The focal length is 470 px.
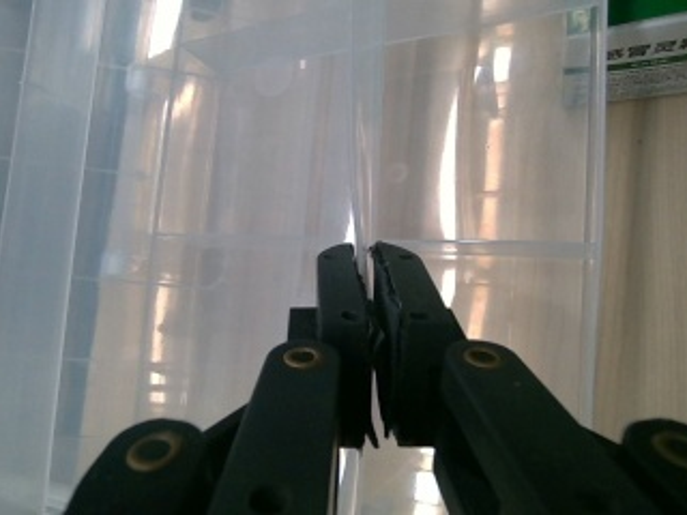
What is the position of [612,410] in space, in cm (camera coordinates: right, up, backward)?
(14.2, -8.1, -25.3)

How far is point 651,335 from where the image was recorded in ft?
0.817

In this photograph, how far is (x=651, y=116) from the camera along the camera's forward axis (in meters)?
0.257

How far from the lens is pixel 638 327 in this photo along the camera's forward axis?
251mm

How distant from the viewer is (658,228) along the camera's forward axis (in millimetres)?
252

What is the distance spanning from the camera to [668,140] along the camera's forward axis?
25.3 centimetres

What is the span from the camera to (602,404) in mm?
255

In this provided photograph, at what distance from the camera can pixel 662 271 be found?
24.9 cm

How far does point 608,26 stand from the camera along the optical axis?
0.197 metres

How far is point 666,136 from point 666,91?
2.3cm

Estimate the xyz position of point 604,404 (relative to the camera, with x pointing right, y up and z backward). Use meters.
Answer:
(0.138, -0.078, -0.255)

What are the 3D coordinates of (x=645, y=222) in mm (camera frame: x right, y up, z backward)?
(159, 19, -254)

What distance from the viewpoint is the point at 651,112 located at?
0.257 metres
